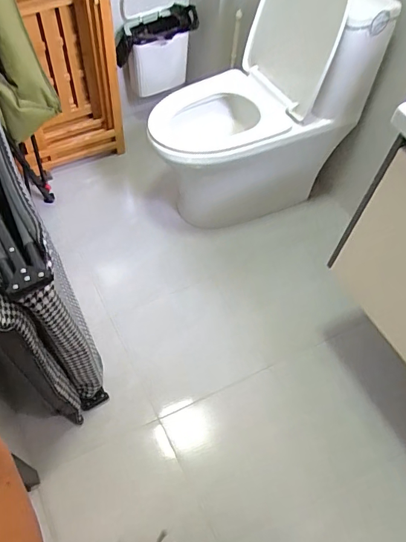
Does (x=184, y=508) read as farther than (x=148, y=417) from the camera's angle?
No

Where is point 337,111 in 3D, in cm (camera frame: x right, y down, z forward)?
(43.5, -51.7, 154.1)

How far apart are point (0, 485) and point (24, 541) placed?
0.043 m

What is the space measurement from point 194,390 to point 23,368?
0.595m

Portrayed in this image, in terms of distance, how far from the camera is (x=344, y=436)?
4.234 feet

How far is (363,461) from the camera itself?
1.251 metres

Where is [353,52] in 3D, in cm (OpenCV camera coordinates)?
(44.1, -64.3, 142.9)

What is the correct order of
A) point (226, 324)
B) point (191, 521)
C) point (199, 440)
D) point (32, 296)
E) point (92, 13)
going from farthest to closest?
point (92, 13), point (226, 324), point (199, 440), point (191, 521), point (32, 296)

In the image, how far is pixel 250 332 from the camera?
146.8 cm

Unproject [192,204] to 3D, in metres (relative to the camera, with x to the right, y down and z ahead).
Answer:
(-0.047, -0.251, 1.689)

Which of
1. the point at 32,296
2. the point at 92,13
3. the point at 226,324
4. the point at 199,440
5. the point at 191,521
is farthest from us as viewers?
the point at 92,13

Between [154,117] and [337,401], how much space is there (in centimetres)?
118.2

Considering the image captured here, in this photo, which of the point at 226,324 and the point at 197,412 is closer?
the point at 197,412

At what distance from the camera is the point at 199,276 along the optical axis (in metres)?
1.626

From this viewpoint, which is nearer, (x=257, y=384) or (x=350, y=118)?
(x=257, y=384)

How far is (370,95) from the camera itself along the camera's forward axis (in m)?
1.609

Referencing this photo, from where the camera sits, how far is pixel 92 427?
126.2 centimetres

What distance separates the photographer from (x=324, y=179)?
190.2cm

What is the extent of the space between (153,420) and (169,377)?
16.2 centimetres

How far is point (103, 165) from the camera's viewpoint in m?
2.035

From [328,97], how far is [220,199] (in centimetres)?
47.0

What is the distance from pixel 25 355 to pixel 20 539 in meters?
0.677

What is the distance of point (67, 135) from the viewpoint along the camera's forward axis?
204.6 centimetres
